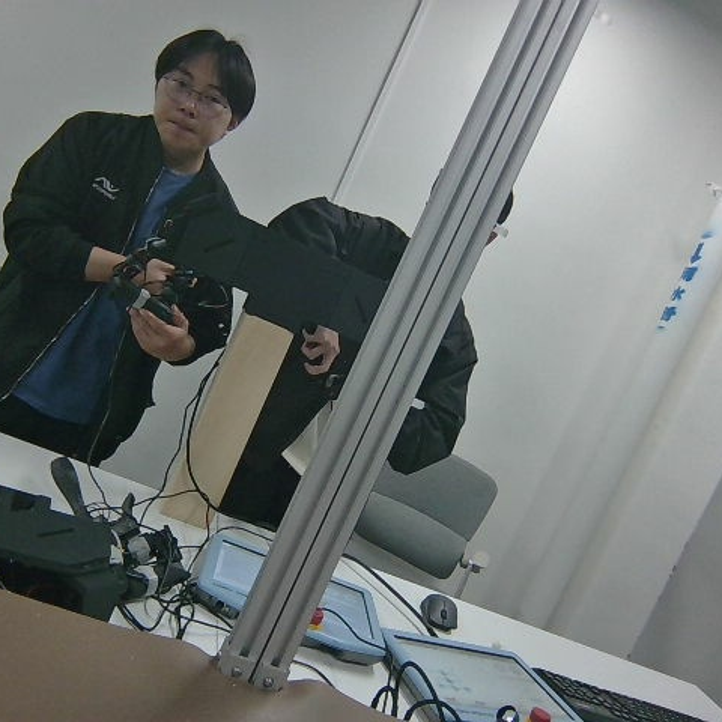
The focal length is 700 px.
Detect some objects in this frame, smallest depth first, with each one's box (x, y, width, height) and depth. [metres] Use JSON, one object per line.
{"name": "aluminum extrusion post", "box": [218, 0, 379, 690], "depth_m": 0.616}
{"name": "wooden board", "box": [159, 314, 133, 214], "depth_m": 1.241}
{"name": "black computer mouse", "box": [420, 593, 37, 37], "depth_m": 1.325}
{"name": "white pipe", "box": [331, 0, 101, 203], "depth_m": 2.461}
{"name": "gray office chair", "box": [355, 456, 143, 140], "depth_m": 2.567}

